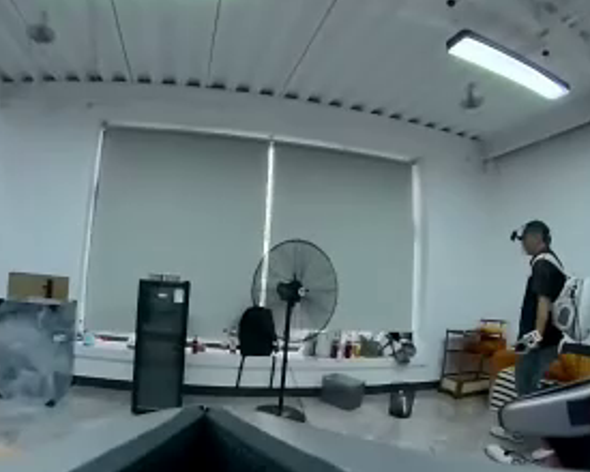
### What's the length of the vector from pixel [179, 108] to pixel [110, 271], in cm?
Somewhere around 178.1 cm.

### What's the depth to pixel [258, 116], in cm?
328.5 cm from the camera.

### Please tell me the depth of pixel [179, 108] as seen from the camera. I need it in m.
Around 3.004 m.

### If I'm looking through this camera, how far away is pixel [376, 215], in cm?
383.8 cm or so.

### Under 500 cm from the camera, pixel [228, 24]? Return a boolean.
true

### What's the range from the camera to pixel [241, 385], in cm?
The depth is 289.0 cm.

